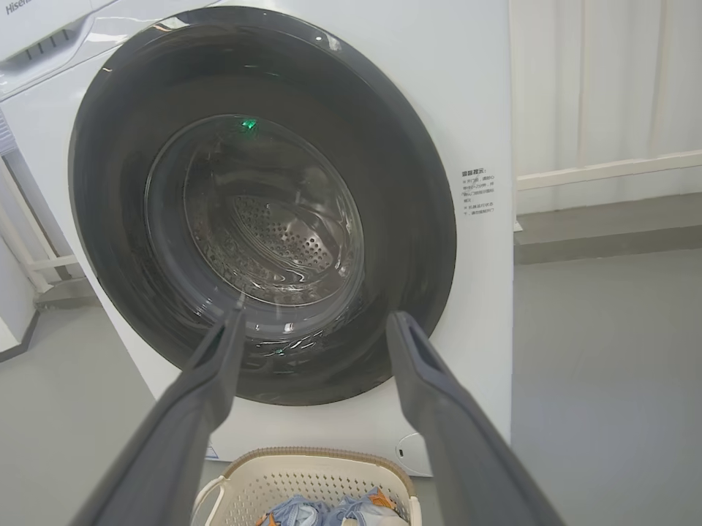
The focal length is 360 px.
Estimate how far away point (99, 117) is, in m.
0.393
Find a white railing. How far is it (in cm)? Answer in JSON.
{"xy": [34, 265], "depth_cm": 189.1}
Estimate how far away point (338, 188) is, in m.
0.397
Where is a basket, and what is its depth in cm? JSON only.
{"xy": [274, 473], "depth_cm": 56.8}
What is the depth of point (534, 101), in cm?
111.1
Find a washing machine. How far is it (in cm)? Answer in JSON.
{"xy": [265, 137], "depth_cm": 40.0}
